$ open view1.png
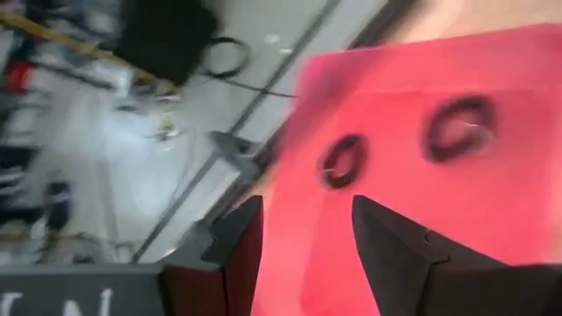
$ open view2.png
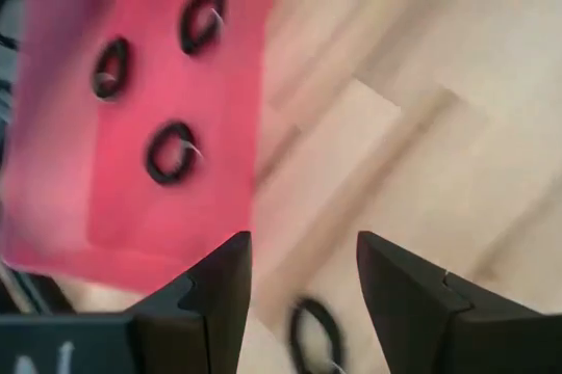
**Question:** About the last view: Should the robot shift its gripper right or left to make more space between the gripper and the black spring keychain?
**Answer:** right

